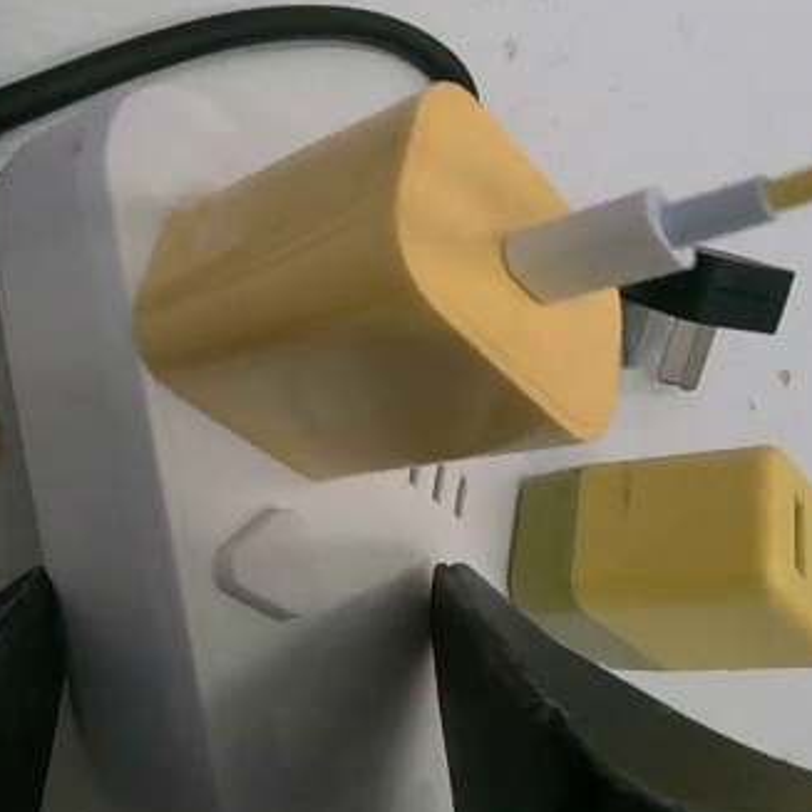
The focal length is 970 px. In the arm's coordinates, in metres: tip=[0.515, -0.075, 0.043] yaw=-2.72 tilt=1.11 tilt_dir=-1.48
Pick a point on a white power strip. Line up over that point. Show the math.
White power strip: pixel (291, 785)
Spot straight below the gripper: (253, 577)
Error right in the image ≈ -0.005 m (measured parallel to the ground, though from here the point appears right of the landing spot)
Error up in the image ≈ -0.026 m
Image right, in the arm's axes = (cos(yaw), sin(yaw)) = (cos(-2.72), sin(-2.72)) = (-0.912, -0.409)
Image up, in the arm's axes = (-sin(yaw), cos(yaw)) = (0.409, -0.912)
Move = error right × image right + error up × image up = -0.005 × (-0.912, -0.409) + (-0.026) × (0.409, -0.912) = (-0.006, 0.026) m
New position = tip + move = (0.515, -0.075) + (-0.006, 0.026) = (0.509, -0.049) m
Length of the move = √((-0.006)² + 0.026²) = 0.027 m
Lined up before the move (within 0.02 m)? 0.027 ≥ 0.02, so no
